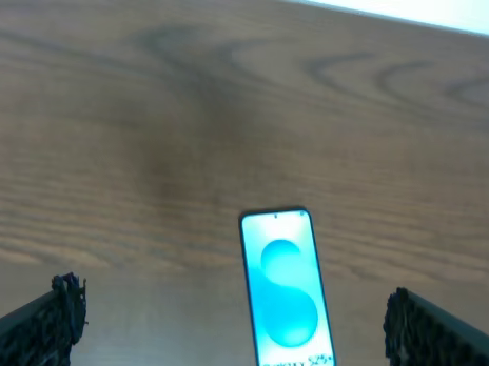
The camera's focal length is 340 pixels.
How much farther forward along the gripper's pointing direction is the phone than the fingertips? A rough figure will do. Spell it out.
nineteen centimetres
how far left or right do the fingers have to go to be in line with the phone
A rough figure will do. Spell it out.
right by five centimetres
